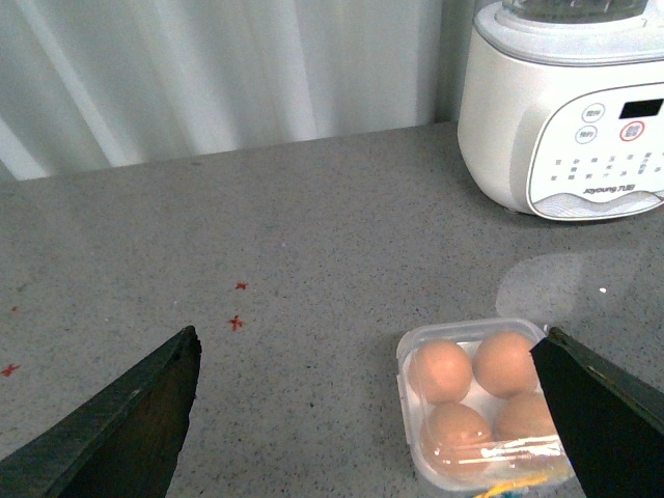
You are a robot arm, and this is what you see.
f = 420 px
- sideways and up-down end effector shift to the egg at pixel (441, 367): Right: 6 cm, down: 12 cm
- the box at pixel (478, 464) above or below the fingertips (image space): Below
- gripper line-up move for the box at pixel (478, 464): Right: 7 cm, down: 14 cm
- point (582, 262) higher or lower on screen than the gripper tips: Higher
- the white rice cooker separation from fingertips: 33 cm
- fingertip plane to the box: 6 cm
